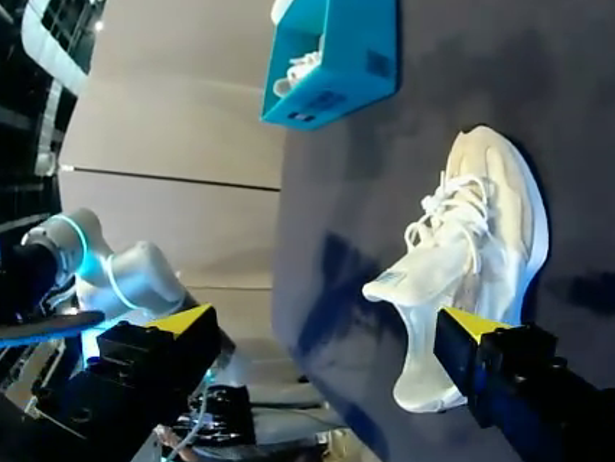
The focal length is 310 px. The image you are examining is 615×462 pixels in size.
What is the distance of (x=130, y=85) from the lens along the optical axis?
1.455 metres

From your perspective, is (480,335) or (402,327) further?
(402,327)

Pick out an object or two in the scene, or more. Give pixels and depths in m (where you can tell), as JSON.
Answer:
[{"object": "insole", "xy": [12, 332]}, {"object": "teal shoebox", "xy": [337, 41], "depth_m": 0.395}, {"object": "shoe", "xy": [474, 237], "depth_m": 0.217}]

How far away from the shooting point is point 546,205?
0.225m

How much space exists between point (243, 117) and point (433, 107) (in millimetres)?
1575

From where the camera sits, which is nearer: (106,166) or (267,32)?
(106,166)

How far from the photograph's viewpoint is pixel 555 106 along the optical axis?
0.672 feet

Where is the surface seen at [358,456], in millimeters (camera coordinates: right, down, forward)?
(334, 1675, 1758)

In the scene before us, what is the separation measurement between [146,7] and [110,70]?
0.444 metres

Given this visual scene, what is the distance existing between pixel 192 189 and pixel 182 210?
14.1cm

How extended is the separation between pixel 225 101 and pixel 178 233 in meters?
0.850

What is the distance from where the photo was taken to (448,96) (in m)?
0.344

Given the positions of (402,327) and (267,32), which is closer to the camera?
(402,327)

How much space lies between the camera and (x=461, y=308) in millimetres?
205

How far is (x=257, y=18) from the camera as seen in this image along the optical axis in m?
1.570

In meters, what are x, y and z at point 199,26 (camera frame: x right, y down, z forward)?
(-0.691, -1.228, 1.476)

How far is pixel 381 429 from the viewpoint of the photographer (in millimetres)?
436

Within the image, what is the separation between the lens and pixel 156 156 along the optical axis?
151.1 centimetres
